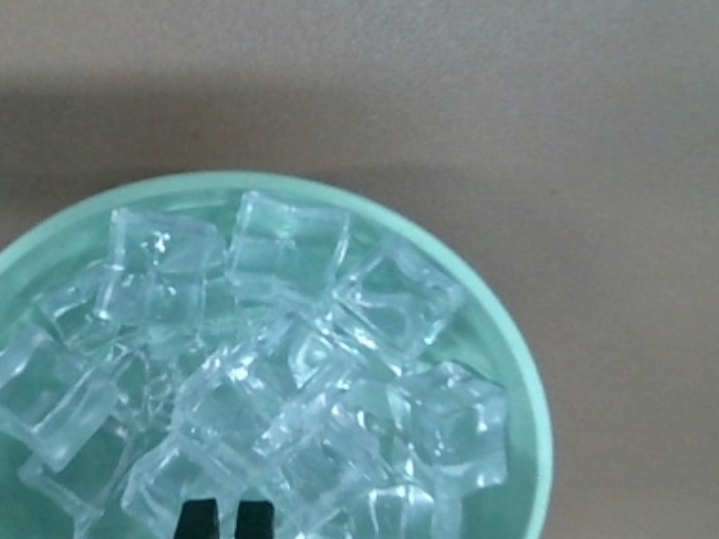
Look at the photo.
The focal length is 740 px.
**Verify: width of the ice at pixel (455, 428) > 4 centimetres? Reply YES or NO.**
NO.

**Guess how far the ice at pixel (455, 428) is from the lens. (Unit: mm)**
165 millimetres from the camera.

